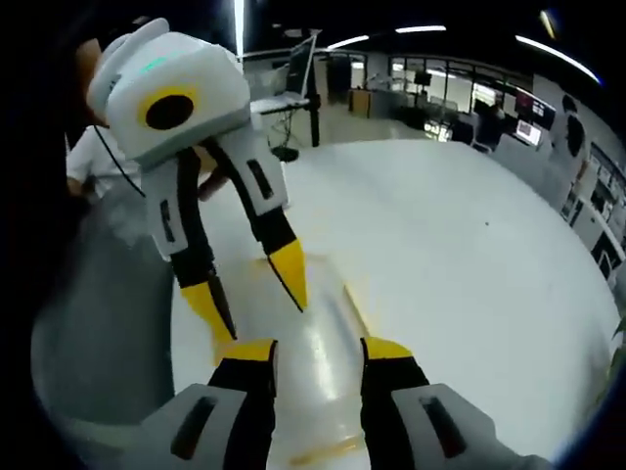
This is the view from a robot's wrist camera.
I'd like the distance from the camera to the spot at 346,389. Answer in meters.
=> about 0.164 m
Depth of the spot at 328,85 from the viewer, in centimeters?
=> about 400.9 cm
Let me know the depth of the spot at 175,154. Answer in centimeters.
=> about 9.5 cm
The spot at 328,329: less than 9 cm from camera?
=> no
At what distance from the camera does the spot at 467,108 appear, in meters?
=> about 3.079 m
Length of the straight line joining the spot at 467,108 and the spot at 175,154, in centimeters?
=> about 557.1 cm
